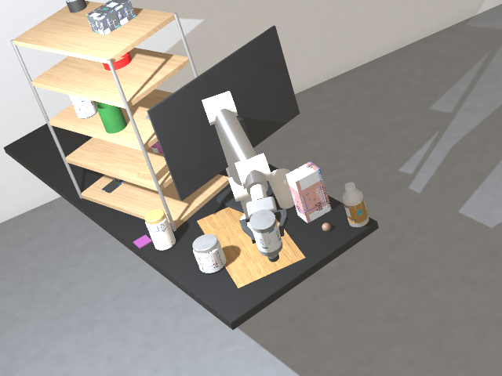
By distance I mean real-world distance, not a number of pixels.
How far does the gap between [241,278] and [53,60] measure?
2.48 meters

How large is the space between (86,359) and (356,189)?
1.78 meters

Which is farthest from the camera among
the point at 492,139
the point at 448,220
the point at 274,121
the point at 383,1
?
the point at 383,1

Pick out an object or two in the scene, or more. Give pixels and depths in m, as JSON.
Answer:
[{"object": "box", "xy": [156, 166], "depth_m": 3.355}, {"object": "cup", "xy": [281, 188], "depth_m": 3.266}]

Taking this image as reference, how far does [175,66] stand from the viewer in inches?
128.00

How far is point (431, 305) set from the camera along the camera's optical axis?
13.376ft

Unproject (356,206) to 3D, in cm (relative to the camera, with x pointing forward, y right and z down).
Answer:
(309.7, 31.8, 5.6)

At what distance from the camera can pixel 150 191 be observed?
360.0cm

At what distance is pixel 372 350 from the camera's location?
395.7cm

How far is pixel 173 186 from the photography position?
3.59 metres

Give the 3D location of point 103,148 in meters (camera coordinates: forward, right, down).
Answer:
(3.610, -0.517, -0.139)

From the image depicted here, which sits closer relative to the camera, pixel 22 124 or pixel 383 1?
pixel 22 124

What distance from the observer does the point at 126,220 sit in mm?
3518

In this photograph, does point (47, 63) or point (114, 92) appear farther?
point (47, 63)

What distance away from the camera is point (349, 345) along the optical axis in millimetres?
4015

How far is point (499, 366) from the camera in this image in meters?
3.72

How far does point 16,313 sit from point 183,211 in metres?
1.67

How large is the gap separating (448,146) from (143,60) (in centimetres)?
207.2
